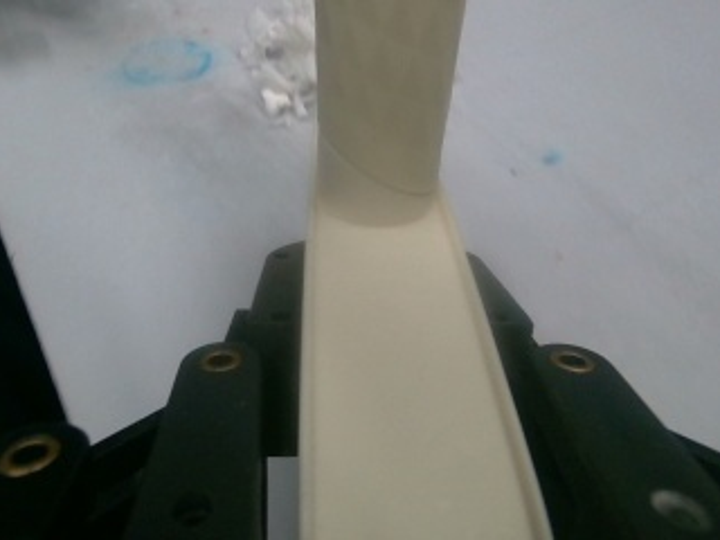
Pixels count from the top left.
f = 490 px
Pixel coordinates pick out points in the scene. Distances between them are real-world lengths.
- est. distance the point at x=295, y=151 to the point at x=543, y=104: 5.3 inches
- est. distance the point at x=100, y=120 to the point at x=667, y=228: 10.4 inches
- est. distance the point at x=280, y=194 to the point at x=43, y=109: 5.4 inches
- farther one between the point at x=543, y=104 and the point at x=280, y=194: the point at x=543, y=104
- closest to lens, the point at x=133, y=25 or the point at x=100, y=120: the point at x=100, y=120
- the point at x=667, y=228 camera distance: 8.5 inches
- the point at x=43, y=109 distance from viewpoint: 9.3 inches
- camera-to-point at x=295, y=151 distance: 8.9 inches
